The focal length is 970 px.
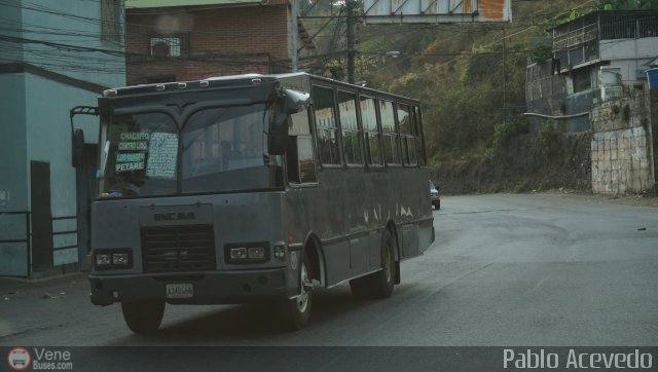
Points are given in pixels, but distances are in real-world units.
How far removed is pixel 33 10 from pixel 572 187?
143ft

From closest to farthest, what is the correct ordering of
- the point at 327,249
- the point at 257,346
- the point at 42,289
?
the point at 257,346
the point at 327,249
the point at 42,289

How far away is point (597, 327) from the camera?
10.4 meters

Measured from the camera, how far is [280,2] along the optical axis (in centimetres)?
3741

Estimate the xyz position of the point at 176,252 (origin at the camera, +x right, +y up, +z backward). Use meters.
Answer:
(-1.65, -0.72, -10.48)

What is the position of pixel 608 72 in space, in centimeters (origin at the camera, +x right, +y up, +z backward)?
(1532, 624, -5325)

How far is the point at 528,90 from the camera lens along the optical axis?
220 feet

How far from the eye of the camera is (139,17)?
39406mm

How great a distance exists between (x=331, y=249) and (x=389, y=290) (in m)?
2.85

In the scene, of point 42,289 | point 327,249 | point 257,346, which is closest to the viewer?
point 257,346

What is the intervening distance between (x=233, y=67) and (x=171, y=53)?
10.4 feet

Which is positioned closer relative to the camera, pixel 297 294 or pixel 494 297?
pixel 297 294

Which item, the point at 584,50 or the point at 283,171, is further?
the point at 584,50

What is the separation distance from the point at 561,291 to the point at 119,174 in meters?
6.76

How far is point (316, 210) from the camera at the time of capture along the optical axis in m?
11.7

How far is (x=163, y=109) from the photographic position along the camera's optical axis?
10820 mm

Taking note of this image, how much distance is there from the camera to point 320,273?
1167cm

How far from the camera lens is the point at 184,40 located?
3875 centimetres

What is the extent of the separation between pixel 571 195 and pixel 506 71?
22.1 meters

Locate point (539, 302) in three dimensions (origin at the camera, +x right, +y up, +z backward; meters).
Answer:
(2.78, -1.54, -12.83)

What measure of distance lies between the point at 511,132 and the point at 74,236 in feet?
163

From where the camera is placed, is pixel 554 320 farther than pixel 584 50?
No

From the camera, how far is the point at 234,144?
1059 cm
